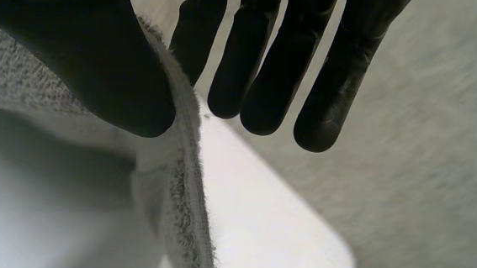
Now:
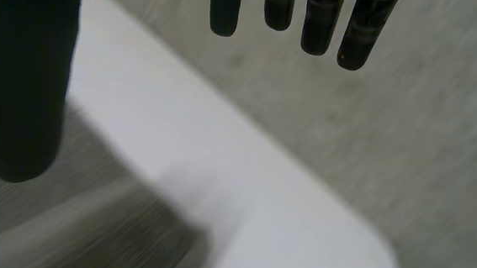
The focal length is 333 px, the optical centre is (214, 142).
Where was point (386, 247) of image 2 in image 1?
[347, 253]
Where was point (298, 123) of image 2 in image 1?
[276, 138]
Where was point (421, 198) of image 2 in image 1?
[380, 212]
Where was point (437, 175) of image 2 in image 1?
[393, 192]
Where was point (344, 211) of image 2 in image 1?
[312, 219]
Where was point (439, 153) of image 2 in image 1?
[396, 173]
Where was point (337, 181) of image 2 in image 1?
[308, 192]
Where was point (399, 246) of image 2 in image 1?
[359, 253]
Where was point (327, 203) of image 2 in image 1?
[297, 211]
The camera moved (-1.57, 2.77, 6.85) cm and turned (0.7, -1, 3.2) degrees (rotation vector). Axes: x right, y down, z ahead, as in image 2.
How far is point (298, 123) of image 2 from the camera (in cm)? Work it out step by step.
Match in image 1: (276, 138)
Lens distortion: small
Without the rotation = (276, 138) rotated by (-0.7, 1, -3.2) degrees = (282, 138)
Shift in x = 282 - 298 = -16 px
Pixels from centre = 282 - 214 = 68 px
Depth = (focal length * move right - pixels from centre * move ahead) / shift = (333 * (-1.57) - 68 * 6.85) / (-16) = (-522.81 - 465.8) / (-16) = -988.61 / (-16) = 61.8 cm
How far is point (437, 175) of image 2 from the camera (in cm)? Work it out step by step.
Match in image 1: (393, 192)
Lens distortion: small
Without the rotation = (393, 192) rotated by (-0.7, 1, -3.2) degrees = (404, 186)
Shift in x = 404 - 437 = -33 px
Pixels from centre = 404 - 214 = 190 px
Depth = (focal length * move right - pixels from centre * move ahead) / shift = (333 * (-1.57) - 190 * 6.85) / (-33) = (-522.81 - 1301.5) / (-33) = -1824.31 / (-33) = 55.3 cm
